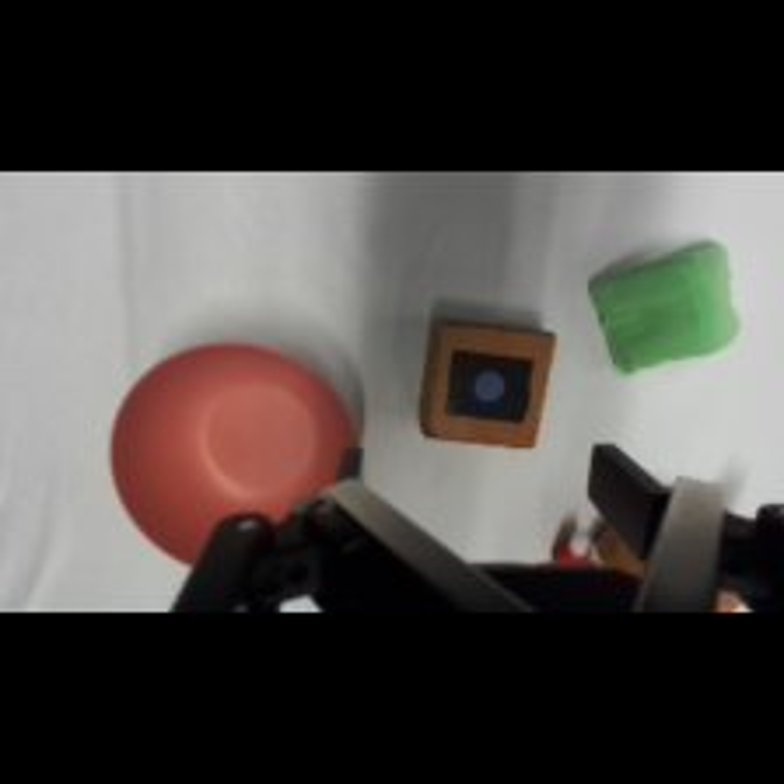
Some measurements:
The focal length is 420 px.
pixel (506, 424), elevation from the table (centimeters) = 3.7
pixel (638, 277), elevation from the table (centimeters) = 3.1
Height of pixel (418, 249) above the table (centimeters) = 0.0
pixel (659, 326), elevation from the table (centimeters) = 3.6
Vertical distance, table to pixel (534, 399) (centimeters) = 3.7
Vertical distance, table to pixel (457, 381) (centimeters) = 3.7
